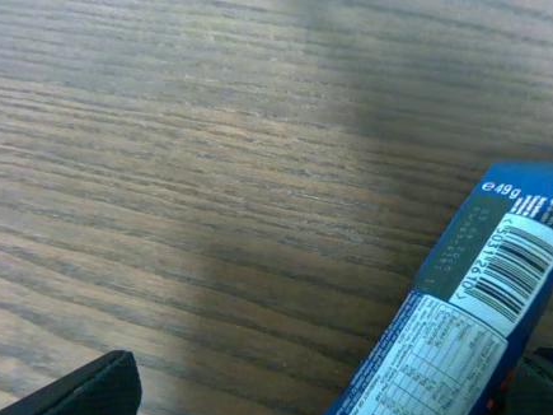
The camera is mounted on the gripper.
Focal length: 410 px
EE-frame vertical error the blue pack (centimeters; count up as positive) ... -0.8
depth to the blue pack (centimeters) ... 9.6
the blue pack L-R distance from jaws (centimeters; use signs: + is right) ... +2.2
